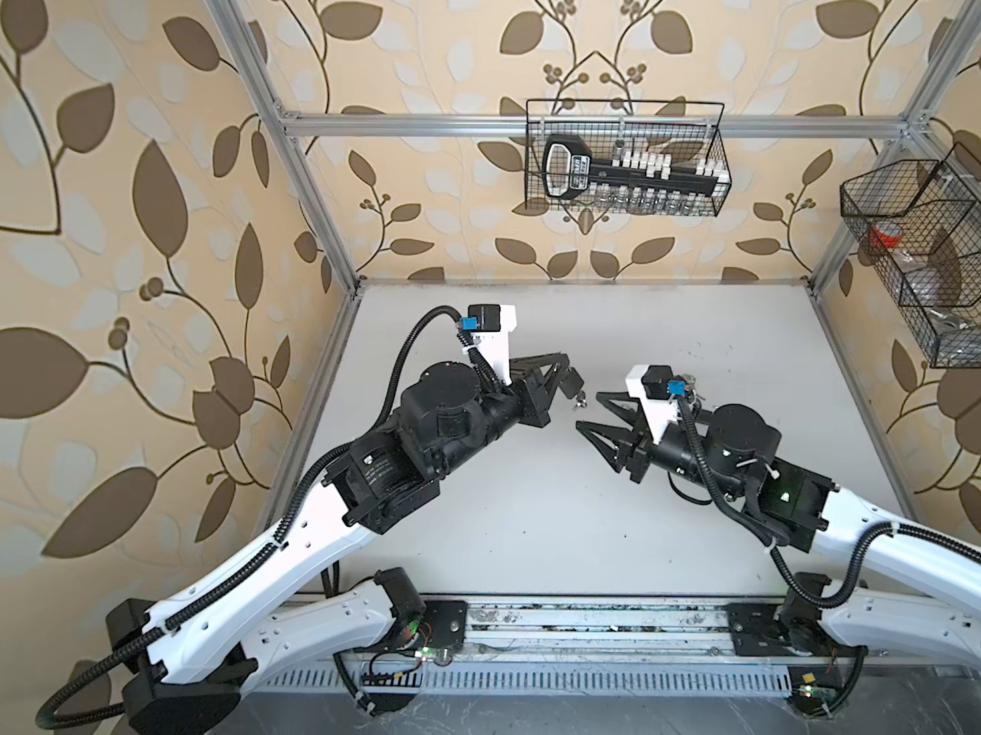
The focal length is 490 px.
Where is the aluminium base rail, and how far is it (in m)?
(612, 647), 0.744 m
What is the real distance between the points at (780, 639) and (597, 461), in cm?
42.8
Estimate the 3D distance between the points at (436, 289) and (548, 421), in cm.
77.7
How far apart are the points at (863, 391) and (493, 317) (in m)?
0.942
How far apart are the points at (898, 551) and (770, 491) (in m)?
0.120
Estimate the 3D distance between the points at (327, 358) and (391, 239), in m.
0.318
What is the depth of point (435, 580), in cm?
84.7
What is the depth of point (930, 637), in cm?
51.9
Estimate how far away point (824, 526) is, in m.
0.496
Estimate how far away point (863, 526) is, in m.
0.488
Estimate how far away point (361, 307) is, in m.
1.196
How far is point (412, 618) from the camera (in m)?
0.660
